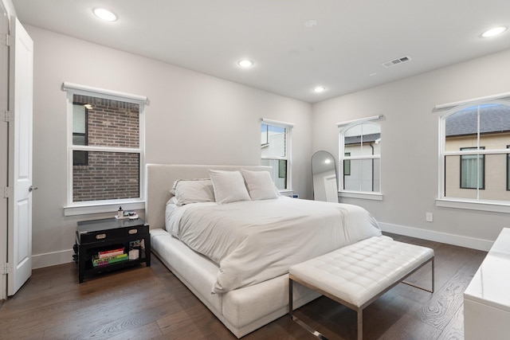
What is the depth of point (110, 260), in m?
2.51
